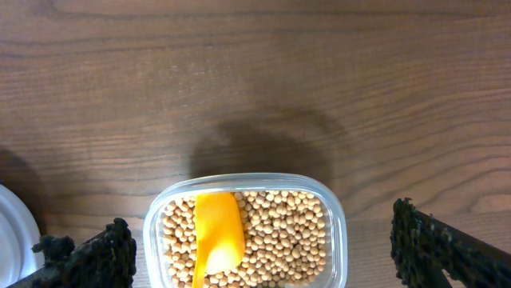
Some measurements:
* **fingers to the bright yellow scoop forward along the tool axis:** 78mm
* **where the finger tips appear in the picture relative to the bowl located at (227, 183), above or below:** below
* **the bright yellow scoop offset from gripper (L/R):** 26mm to the left
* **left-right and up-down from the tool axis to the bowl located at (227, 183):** 20mm to the left; 41mm down
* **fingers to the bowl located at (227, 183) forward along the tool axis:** 97mm
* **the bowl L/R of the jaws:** left
